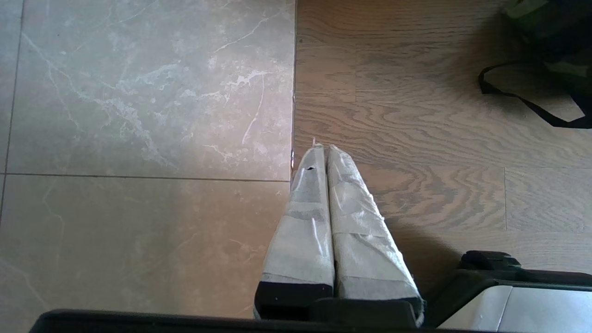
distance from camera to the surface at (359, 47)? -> 646 mm
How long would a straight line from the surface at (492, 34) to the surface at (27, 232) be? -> 1078 mm
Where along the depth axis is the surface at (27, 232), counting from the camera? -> 632 mm
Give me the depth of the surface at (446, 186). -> 614 mm
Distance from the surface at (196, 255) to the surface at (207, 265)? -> 29 mm
